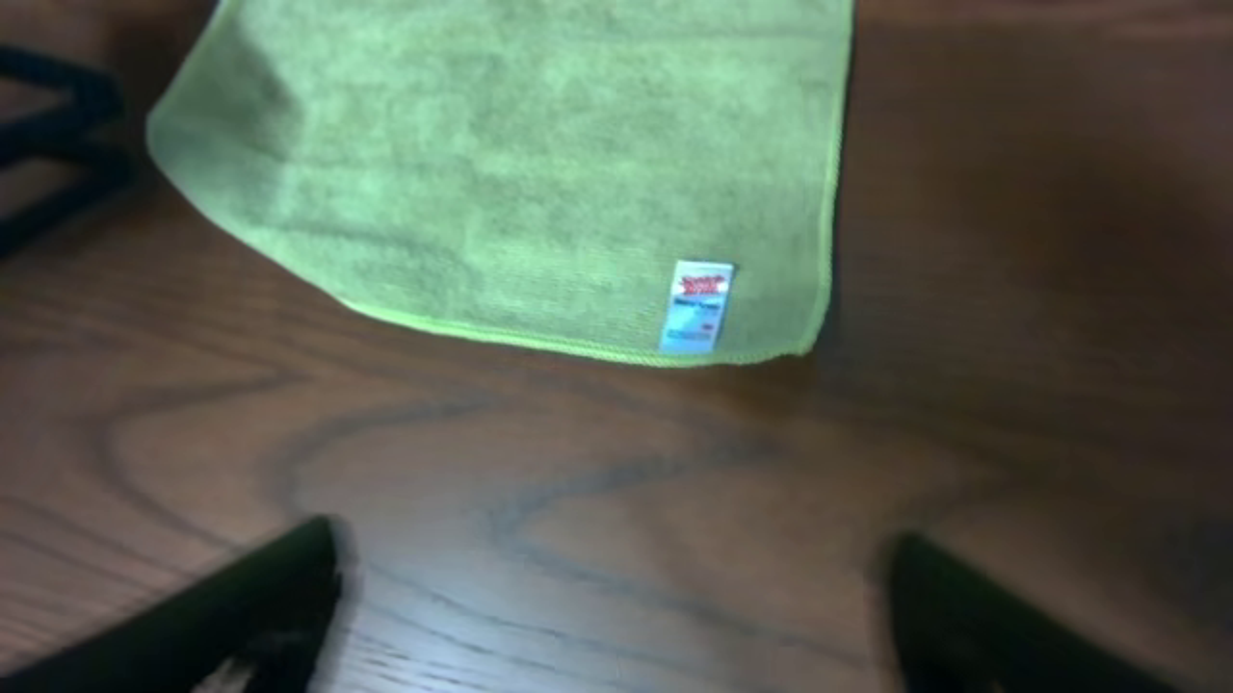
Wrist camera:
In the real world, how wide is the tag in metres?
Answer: about 0.020 meters
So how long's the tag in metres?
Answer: about 0.036 meters
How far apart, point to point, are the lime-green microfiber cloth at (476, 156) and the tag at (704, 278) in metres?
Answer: about 0.112 meters
